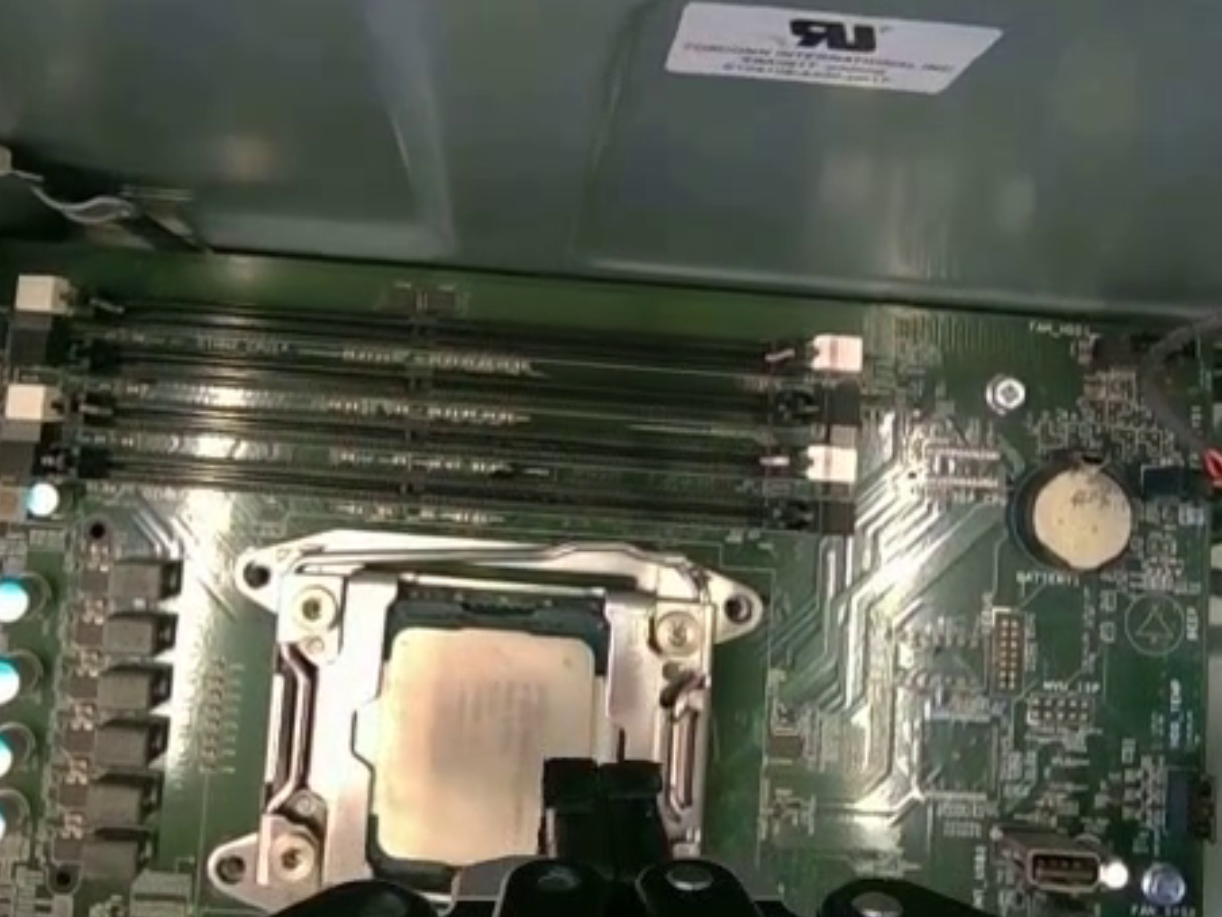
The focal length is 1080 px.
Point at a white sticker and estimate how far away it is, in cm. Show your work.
Location: (763, 44)
Edges: (676, 36), (973, 60)
Apparent size = sqrt((973 - 676)^2 + (60 - 36)^2) = 298 px
Physical size ≈ 3.0 cm
Distance from the camera = focal length * physical size / apparent size = 1080 * 3.0 / 298 = 10.9 cm
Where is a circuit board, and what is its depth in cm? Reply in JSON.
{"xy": [944, 688], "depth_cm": 21.1}
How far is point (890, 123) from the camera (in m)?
0.125
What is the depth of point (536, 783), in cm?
19.8
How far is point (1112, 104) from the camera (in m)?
0.113
